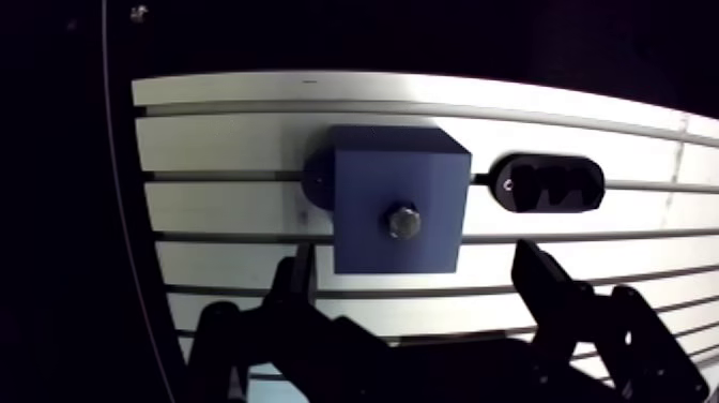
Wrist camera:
The true width of the bolt is 0.7 inches.
Of the slotted table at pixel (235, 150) and the bolt, nearest the camera position is the bolt.
From the viewpoint of this photo, the blue block is 8.8 inches away.
The camera sees the black oval holder at a depth of 10.3 inches.
